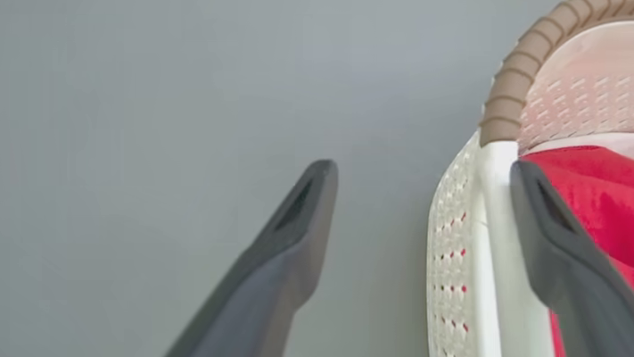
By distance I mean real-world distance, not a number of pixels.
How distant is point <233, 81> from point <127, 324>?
approx. 13.7 cm
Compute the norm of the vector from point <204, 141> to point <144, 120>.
approx. 3.3 cm
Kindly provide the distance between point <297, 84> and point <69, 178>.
approx. 12.7 cm
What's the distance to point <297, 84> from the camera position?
approx. 26.8 cm
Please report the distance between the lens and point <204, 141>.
approx. 25.6 cm
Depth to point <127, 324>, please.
approx. 23.4 cm
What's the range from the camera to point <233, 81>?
approx. 26.5 cm
